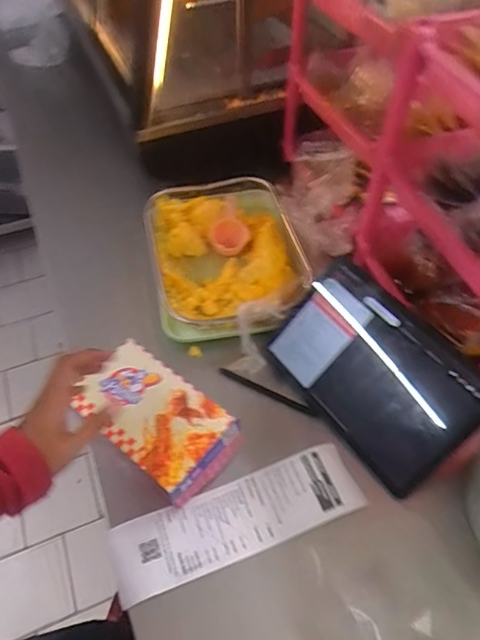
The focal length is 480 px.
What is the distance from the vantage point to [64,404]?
42.0 cm

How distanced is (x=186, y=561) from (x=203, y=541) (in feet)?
0.085

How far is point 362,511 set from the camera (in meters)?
0.528

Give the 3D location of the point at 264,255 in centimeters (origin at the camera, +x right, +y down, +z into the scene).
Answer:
(3.7, -9.8, 72.0)

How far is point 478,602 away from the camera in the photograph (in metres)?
0.475

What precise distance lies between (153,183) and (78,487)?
0.943 metres

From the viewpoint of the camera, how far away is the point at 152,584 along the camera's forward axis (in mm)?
484

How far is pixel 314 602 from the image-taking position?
1.557 ft

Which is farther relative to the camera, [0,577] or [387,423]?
[0,577]

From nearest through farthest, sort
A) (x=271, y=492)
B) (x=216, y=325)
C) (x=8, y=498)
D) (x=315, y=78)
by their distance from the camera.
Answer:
(x=8, y=498) < (x=271, y=492) < (x=216, y=325) < (x=315, y=78)

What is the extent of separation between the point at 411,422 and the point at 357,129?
41.7cm

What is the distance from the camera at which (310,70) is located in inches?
29.94

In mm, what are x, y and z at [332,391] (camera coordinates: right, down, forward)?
(114, 89, 593)

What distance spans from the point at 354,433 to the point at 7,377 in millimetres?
1615

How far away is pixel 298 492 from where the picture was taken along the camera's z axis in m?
0.536

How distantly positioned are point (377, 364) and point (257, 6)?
2.018 ft

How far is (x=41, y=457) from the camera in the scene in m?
0.410

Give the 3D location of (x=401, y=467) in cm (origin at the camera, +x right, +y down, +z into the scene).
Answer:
(18.0, 16.4, 53.1)

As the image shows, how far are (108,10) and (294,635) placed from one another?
134.9 centimetres

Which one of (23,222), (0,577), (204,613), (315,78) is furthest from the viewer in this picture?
(23,222)

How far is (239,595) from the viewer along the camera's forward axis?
483mm

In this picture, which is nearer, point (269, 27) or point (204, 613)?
point (204, 613)

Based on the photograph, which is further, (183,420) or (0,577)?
(0,577)
